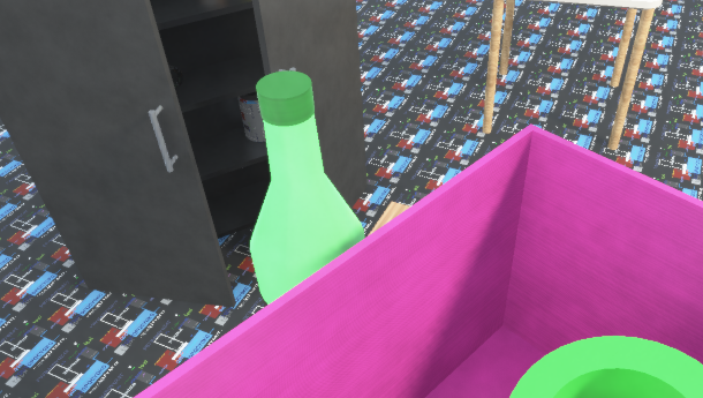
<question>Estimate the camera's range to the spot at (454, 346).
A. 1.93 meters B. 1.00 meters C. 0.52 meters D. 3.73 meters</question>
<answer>C</answer>
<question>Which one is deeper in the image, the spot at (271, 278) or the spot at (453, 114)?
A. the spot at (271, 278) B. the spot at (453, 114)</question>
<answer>B</answer>
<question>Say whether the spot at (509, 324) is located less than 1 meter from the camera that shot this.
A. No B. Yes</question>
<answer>B</answer>
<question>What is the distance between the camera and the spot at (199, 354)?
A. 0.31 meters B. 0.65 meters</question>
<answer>A</answer>
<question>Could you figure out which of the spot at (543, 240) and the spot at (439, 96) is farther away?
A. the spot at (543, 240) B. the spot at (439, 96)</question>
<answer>B</answer>
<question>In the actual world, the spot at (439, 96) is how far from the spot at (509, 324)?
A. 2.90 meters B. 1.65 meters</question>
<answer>B</answer>
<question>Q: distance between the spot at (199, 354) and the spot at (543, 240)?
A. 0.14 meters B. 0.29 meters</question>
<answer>B</answer>
